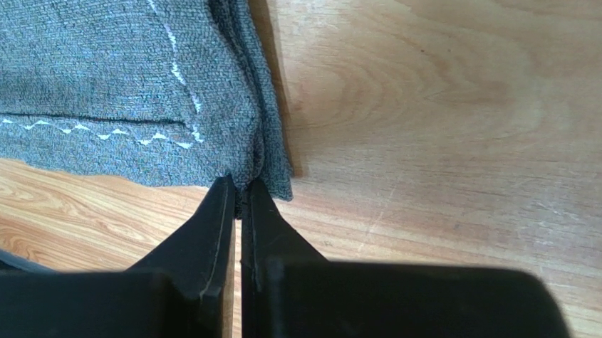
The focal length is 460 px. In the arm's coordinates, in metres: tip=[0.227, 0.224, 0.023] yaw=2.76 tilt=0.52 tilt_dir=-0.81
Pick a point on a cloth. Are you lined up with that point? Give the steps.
Cloth: at (23, 12)
Where the gripper would land: (251, 168)
Gap right in the picture: about -0.088 m
Gap up in the picture: about 0.041 m
Picture right, in the arm's axes = (cos(yaw), sin(yaw)) = (cos(2.76), sin(2.76)) = (-0.928, 0.372)
Picture up, in the arm's axes = (-sin(yaw), cos(yaw)) = (-0.372, -0.928)
Move = gap right * picture right + gap up * picture up = -0.088 * (-0.928, 0.372) + 0.041 * (-0.372, -0.928) = (0.066, -0.071) m
New position = tip + move = (0.227, 0.224) + (0.066, -0.071) = (0.293, 0.153) m
Distance to move = sqrt(0.066^2 + (-0.071)^2) = 0.097 m
Lined up (within 0.02 m)? 0.097 >= 0.02, so no
